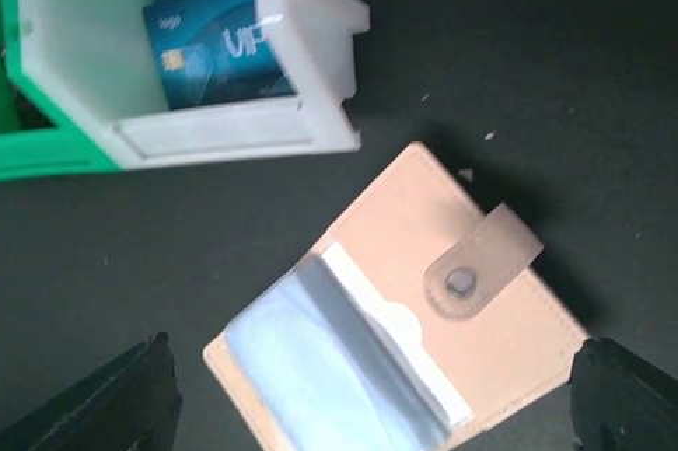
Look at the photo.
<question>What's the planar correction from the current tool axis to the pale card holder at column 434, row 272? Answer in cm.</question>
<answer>Right by 2.2 centimetres, then down by 3.9 centimetres</answer>
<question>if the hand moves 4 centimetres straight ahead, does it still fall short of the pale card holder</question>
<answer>Yep</answer>
